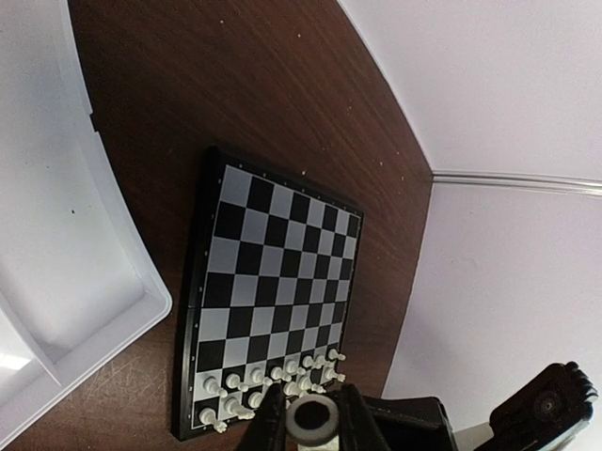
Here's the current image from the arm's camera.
> How far is the point at (x=428, y=229) located from the point at (x=172, y=415) (mm)? Just the number.
793
> depth of the point at (x=65, y=163)
[mm] Just the number.
170
> So is the point at (x=397, y=120) further from the camera than 860 millimetres, would you say?
No
> Distance of the point at (x=65, y=163) relative to the point at (x=236, y=402) (mm)? Just the number.
273
> Give me the range from the camera to the point at (x=236, y=402). [mm] Just the number.
294
> Check whether the distance from the camera to the point at (x=282, y=345) exceeds 500 millimetres.
No
> Looking at this photo, what's the depth of the point at (x=428, y=229) (mm)? Just the number.
862
